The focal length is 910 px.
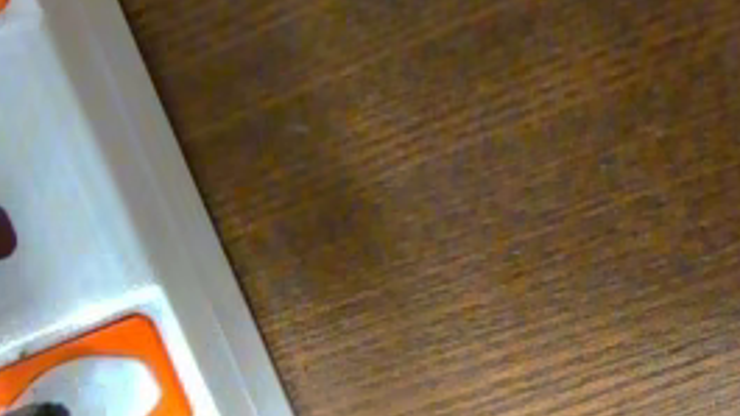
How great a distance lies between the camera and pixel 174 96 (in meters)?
0.13

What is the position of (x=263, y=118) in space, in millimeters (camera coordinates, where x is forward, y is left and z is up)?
(129, 14, 12)

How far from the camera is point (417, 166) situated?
12.4 centimetres

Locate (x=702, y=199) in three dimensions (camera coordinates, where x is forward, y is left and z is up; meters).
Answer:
(0.113, -0.043, 0.001)

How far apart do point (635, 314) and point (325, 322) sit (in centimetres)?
4.3

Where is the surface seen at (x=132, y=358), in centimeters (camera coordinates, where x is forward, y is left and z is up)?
(11.6, 2.8, -1.8)

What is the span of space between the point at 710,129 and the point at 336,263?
54 mm

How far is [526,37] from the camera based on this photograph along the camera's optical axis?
116mm

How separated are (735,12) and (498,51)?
1.21 inches

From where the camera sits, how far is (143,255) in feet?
0.38

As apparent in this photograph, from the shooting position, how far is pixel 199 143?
132 mm

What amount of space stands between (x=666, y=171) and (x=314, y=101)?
0.05 m

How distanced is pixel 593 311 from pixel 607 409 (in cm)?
1.4

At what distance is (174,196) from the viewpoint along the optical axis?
122 mm

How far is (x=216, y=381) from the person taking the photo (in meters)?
0.12

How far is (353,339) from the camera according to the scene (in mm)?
132

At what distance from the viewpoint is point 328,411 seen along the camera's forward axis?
13.6 cm
